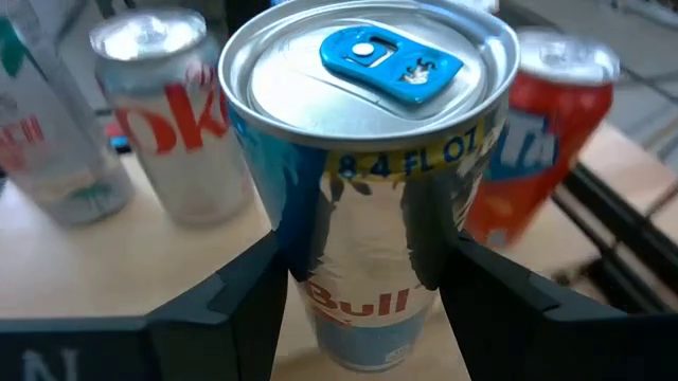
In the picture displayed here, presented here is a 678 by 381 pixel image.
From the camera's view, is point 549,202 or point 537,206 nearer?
point 537,206

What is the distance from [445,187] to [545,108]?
123mm

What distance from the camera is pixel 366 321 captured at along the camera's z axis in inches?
3.83

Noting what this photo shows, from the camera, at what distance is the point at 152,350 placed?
38 mm

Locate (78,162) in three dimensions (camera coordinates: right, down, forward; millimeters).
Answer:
(-157, -16, 207)

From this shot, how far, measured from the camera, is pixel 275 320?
0.086 meters

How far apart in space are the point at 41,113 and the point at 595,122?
279 mm

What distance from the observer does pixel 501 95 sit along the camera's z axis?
0.060 m

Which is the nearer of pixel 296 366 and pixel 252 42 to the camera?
pixel 252 42

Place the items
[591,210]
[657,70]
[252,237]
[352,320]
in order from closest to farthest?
[352,320] → [252,237] → [591,210] → [657,70]

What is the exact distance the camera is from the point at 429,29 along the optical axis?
77 millimetres

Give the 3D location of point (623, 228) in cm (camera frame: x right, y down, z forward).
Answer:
(24.5, 3.4, 29.0)

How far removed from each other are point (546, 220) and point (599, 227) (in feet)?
0.327

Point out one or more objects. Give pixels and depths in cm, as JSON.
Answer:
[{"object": "slim blue-and-silver can", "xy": [370, 159], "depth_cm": 5.6}]

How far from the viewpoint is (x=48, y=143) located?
0.619ft

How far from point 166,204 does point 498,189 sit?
205 millimetres

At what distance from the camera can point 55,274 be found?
0.214 meters

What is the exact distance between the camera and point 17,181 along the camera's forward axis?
0.202 m
